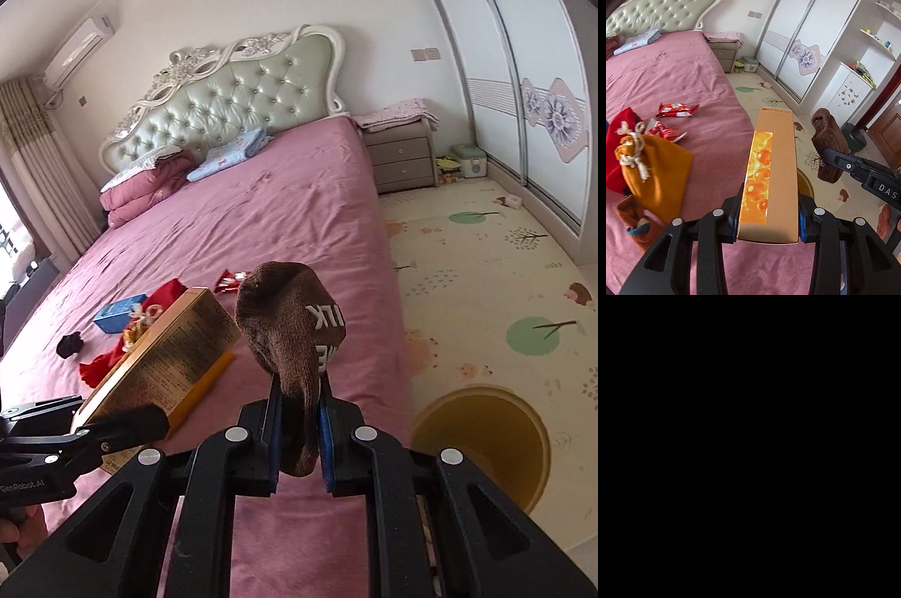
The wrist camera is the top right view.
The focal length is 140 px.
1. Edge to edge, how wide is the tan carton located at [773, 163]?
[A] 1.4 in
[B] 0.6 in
A
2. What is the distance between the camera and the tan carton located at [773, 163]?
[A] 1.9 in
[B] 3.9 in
B
